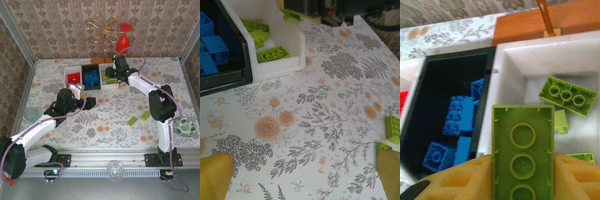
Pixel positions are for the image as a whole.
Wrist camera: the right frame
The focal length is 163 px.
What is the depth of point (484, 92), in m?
0.18
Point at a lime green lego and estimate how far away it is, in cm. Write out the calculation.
Location: (523, 150)
Opposite edges: (492, 152), (554, 152)
Size in the image = 554 - 492 = 62 px
Physical size ≈ 3.1 cm
Distance = focal length * physical size / size in the image = 163 * 3.1 / 62 = 8.2 cm
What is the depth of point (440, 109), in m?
0.25
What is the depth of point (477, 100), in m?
0.22
